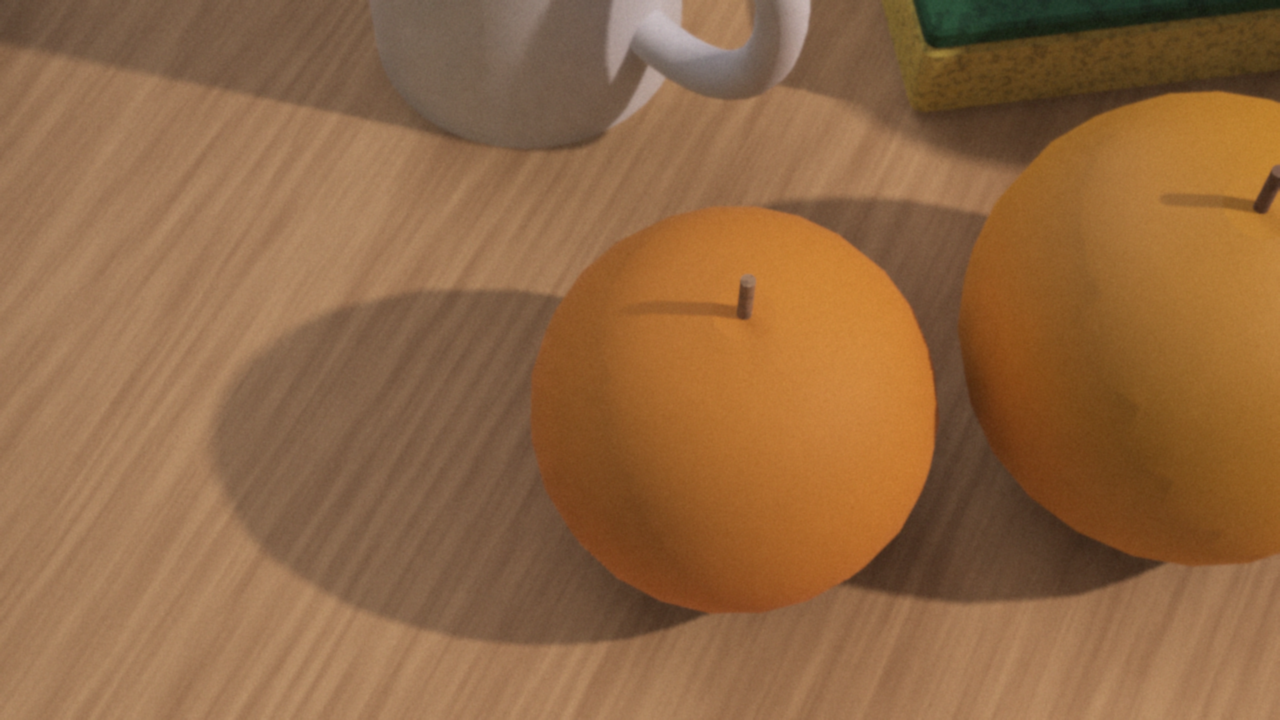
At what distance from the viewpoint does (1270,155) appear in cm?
31.9

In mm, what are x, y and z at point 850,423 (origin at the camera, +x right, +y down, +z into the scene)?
(34, 10, 313)

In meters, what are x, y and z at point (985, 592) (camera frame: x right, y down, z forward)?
(0.064, 0.043, 0.362)

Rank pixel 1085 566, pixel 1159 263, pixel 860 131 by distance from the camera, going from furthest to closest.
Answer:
pixel 860 131, pixel 1085 566, pixel 1159 263

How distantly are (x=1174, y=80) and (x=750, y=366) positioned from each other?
0.157 meters

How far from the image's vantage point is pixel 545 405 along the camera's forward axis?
1.076 feet

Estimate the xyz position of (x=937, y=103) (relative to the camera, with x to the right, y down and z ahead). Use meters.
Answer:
(0.063, -0.054, 0.412)

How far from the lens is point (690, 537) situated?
1.033 feet

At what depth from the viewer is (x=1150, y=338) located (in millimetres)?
309

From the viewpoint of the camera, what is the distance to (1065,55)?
1.325 ft

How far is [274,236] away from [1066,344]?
0.168 m

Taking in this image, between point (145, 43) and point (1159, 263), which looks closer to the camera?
point (1159, 263)

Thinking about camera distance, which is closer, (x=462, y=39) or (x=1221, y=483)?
(x=1221, y=483)

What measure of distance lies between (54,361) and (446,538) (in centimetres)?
8.8

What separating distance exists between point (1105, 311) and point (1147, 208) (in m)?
0.018

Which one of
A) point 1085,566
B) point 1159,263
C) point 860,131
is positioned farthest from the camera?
point 860,131

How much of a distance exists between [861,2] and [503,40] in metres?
0.093

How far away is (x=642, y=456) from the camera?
31.2 cm

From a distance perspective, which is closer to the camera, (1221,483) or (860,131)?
(1221,483)

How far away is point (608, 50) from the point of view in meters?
0.390

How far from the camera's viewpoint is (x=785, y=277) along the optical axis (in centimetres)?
31.9

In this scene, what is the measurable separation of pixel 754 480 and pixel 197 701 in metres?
0.114

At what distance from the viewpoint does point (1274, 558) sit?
0.366 metres
